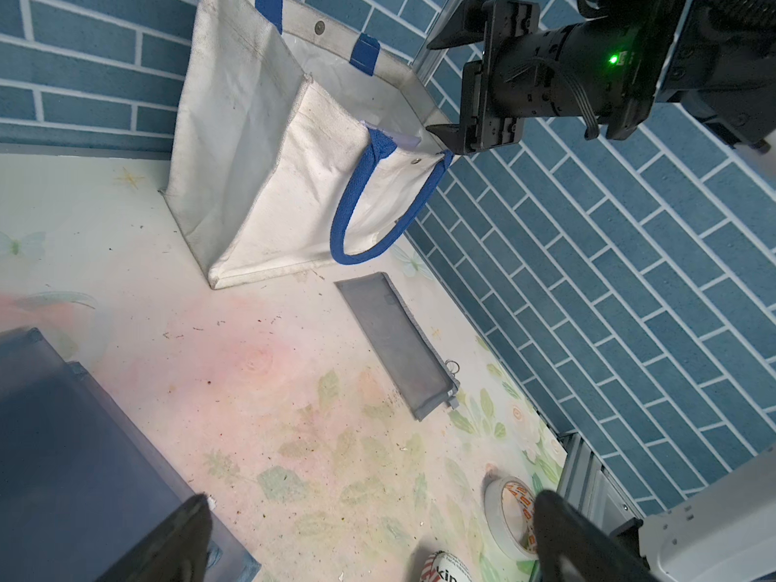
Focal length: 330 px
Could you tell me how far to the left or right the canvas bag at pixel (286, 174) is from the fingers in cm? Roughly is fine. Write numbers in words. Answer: eight centimetres to the left
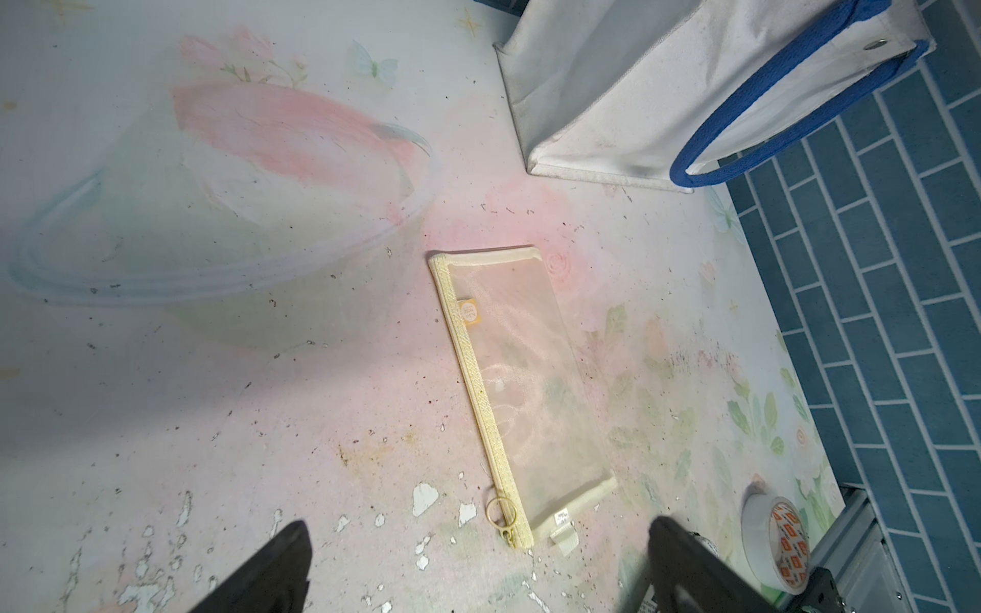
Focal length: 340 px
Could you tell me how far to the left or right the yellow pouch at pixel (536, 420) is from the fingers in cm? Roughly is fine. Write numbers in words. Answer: five centimetres to the right
